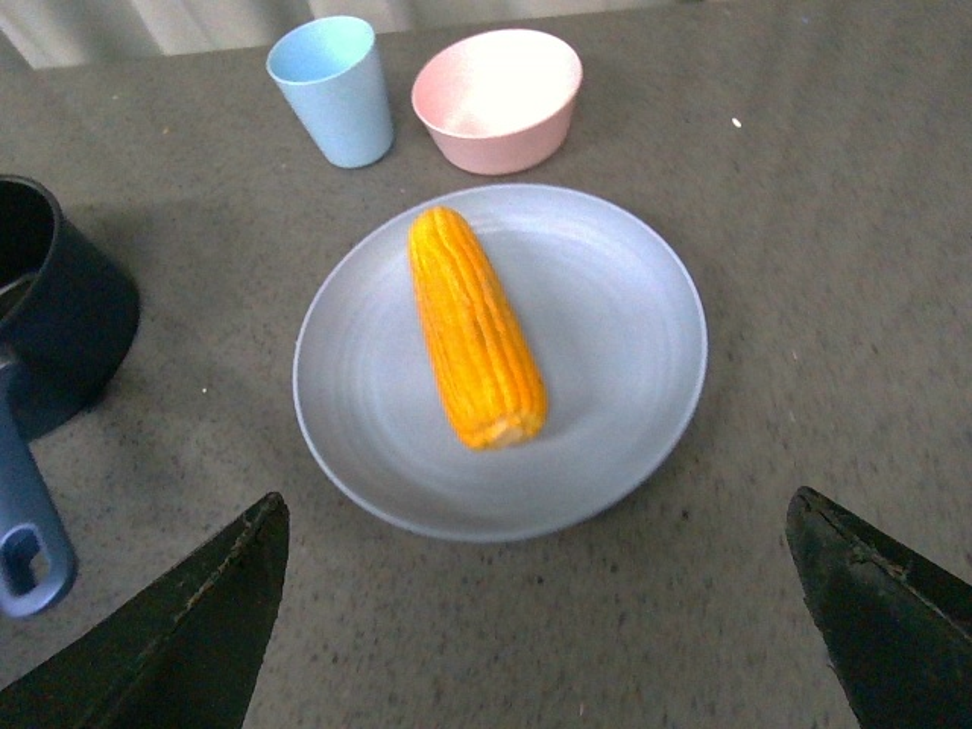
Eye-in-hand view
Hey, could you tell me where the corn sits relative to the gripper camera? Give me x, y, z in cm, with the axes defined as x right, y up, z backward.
(-0.1, 0.2, -29.4)

